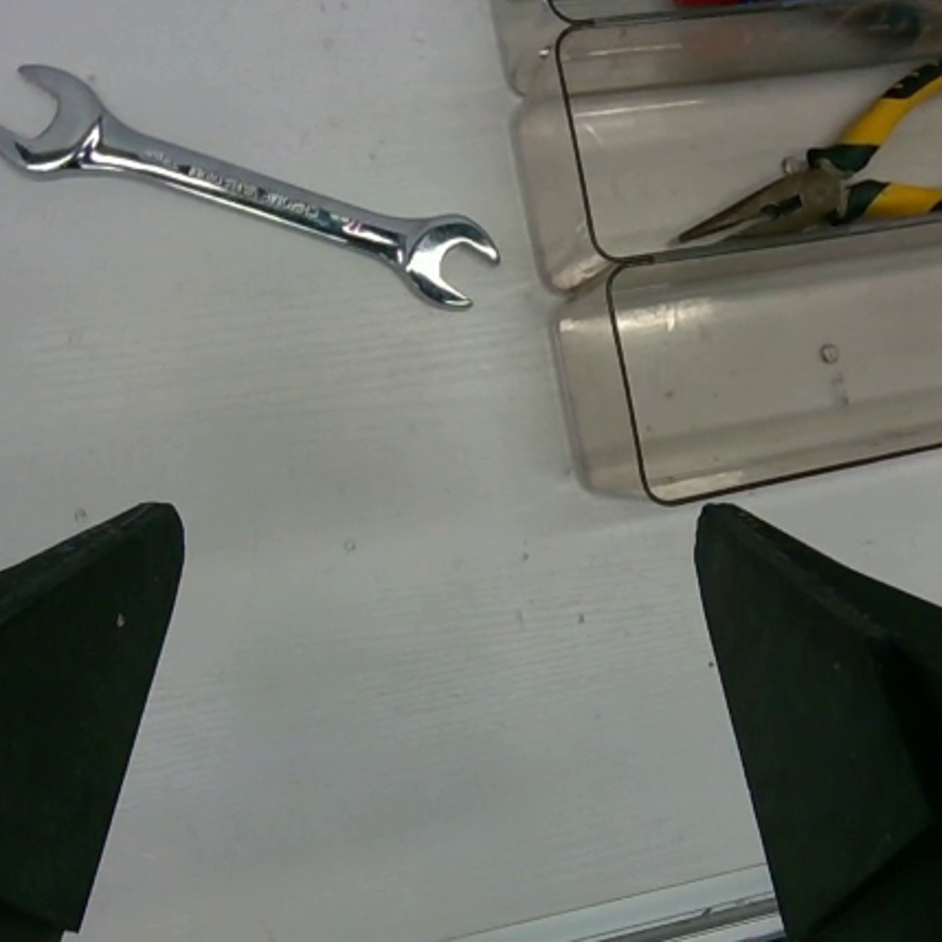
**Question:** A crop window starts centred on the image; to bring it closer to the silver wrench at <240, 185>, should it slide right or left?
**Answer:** left

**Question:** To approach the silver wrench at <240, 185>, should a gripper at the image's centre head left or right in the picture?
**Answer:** left

